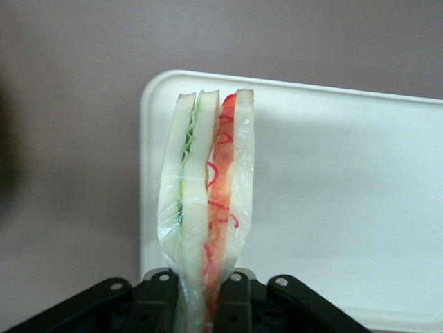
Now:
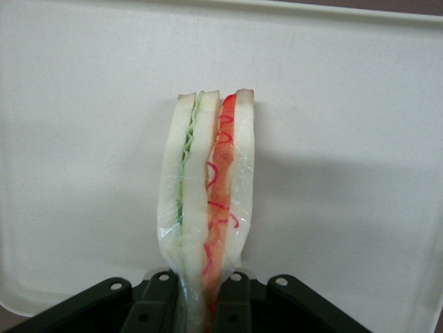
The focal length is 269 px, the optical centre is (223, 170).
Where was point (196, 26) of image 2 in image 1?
[327, 104]
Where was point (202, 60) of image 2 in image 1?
[328, 129]
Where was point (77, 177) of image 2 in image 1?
hidden
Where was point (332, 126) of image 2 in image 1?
[417, 175]
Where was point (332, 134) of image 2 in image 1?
[416, 181]
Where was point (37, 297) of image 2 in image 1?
hidden
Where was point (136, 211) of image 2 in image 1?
[261, 235]
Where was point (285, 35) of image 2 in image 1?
[393, 111]
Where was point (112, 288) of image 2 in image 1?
on the gripper
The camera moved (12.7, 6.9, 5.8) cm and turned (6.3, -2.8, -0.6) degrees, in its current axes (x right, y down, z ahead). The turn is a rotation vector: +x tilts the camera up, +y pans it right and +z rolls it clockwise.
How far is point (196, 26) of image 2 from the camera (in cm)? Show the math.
In image 1: (327, 104)
Lens distortion: small
With the camera's turn undone = (327, 104) rotated by (-6.3, 2.8, 0.6) degrees = (341, 135)
Disparity in x = 341 - 196 = 145 px
Pixels from centre = 341 - 223 = 118 px
Depth = (focal length * move right - pixels from centre * move ahead) / disparity = (269 * 12.7 - 118 * 5.8) / 145 = (3416.3 - 684.4) / 145 = 2731.9 / 145 = 18.8 cm
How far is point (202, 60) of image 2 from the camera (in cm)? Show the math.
In image 1: (328, 129)
Lens distortion: small
With the camera's turn undone = (328, 129) rotated by (-6.3, 2.8, 0.6) degrees = (343, 160)
Disparity in x = 343 - 202 = 141 px
Pixels from centre = 343 - 223 = 120 px
Depth = (focal length * move right - pixels from centre * move ahead) / disparity = (269 * 12.7 - 120 * 5.8) / 141 = (3416.3 - 696) / 141 = 2720.3 / 141 = 19.3 cm
